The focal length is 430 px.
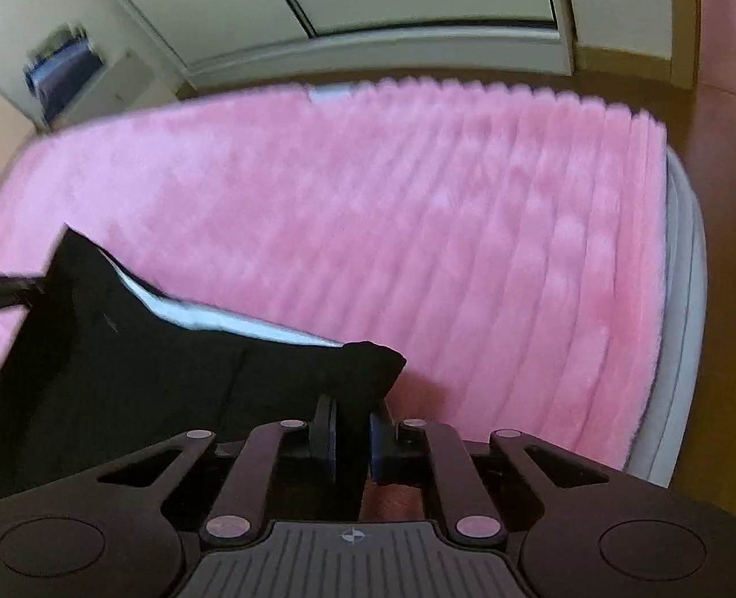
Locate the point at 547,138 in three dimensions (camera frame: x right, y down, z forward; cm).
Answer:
(11.4, -10.2, 24.1)

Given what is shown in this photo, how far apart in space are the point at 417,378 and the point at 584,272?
9.8 cm

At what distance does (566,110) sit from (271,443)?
0.275 metres

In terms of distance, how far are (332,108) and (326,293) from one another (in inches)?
7.39

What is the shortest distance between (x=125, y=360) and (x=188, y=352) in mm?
65

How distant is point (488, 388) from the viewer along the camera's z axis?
182 mm

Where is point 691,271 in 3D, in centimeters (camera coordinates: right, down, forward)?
(16.9, -1.4, 17.6)

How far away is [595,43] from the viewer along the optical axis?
0.991 m

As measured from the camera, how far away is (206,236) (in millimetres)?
317

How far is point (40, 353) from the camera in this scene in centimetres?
29.1

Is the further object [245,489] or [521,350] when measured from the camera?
[521,350]

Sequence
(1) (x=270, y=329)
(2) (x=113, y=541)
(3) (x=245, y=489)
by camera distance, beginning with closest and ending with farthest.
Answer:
(2) (x=113, y=541) → (3) (x=245, y=489) → (1) (x=270, y=329)

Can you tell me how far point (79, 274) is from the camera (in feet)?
1.040

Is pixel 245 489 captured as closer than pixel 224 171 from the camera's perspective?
Yes

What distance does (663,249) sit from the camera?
0.181 m

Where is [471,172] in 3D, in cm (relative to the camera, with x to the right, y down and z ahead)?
(6.3, -7.6, 24.6)

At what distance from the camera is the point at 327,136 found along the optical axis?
31.8cm

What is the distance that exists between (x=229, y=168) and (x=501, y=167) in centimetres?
23.3

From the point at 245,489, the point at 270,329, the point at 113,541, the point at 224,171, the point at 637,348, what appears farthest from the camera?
the point at 224,171

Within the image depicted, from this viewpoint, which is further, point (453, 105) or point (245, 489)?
point (453, 105)

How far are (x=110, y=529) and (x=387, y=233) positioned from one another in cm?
21.4

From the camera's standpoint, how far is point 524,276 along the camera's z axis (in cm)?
20.1

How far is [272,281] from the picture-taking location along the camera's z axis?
261 millimetres
